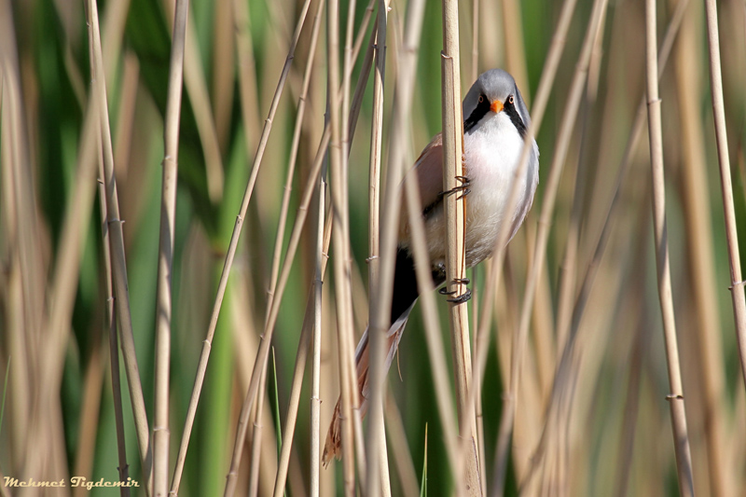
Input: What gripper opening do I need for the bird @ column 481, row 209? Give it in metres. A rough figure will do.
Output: 0.05 m
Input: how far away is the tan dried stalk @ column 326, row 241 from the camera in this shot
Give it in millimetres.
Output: 331 mm
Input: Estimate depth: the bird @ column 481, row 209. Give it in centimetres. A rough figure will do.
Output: 37 cm
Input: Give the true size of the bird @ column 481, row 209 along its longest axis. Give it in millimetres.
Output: 169 mm
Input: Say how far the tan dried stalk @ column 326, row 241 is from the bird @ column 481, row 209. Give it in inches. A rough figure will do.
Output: 3 in
